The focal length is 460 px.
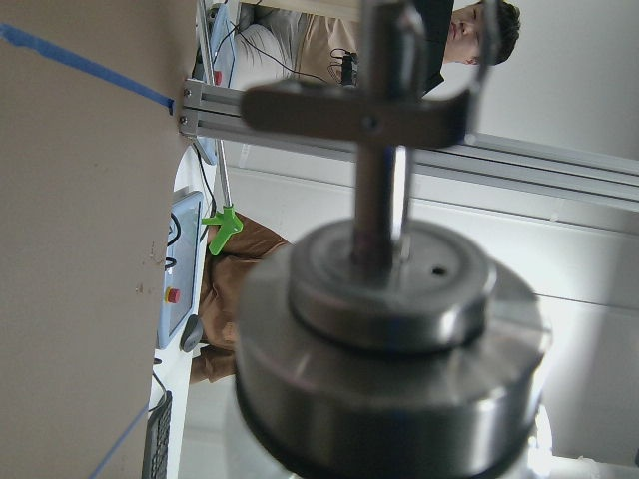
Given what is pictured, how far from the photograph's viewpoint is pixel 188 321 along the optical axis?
1.24 meters

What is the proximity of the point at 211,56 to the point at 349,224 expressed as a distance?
846 millimetres

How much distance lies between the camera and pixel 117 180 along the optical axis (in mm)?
429

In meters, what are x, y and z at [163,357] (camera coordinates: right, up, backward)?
(-0.354, -0.270, -1.038)

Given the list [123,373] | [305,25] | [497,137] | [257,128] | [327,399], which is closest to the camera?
[327,399]

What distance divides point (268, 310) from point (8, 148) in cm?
23.1

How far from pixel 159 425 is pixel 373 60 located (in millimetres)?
1091

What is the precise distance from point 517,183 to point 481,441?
0.52 meters

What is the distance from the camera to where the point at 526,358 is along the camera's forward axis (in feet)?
0.41

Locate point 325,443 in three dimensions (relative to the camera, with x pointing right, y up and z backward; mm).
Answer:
(1, -52, -118)

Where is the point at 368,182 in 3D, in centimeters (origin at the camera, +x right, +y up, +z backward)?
(1.4, 1.6, -13.2)

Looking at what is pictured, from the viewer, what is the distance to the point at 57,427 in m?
0.39

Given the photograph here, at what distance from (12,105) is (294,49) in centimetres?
139.2

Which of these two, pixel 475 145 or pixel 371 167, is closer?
pixel 371 167

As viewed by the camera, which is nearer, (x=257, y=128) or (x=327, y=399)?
(x=327, y=399)

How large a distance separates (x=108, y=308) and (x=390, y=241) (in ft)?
1.31

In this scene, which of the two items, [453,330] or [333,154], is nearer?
[453,330]

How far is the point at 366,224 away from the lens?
13.7 centimetres

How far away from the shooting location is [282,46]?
1.51m

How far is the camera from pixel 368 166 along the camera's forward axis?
130 mm

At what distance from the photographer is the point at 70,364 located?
1.302 feet

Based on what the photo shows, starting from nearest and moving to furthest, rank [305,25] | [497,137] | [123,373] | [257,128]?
[257,128] < [123,373] < [497,137] < [305,25]

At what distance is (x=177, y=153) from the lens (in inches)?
22.83
